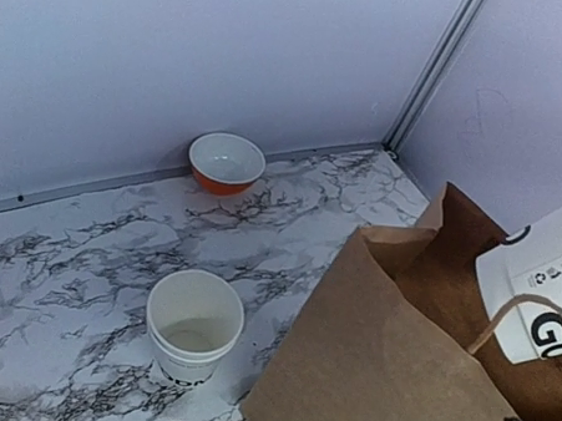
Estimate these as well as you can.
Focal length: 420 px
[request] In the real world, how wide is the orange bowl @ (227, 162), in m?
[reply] roughly 0.114 m
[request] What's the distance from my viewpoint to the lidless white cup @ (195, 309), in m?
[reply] roughly 0.398 m
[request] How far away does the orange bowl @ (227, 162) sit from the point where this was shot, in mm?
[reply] roughly 651 mm
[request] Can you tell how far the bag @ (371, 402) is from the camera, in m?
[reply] roughly 0.258 m
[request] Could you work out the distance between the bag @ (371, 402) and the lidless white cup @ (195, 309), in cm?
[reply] roughly 21.8 cm
